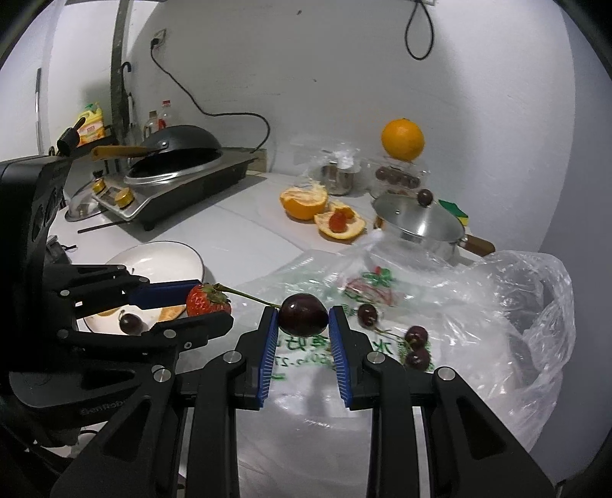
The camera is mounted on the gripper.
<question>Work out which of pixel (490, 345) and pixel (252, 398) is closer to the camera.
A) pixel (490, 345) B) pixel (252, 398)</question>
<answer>B</answer>
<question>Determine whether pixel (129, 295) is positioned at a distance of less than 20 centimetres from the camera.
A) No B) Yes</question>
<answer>B</answer>
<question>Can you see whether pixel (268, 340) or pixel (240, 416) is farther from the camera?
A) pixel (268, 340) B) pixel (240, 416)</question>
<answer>B</answer>
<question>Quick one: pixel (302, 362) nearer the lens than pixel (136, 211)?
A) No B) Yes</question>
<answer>B</answer>
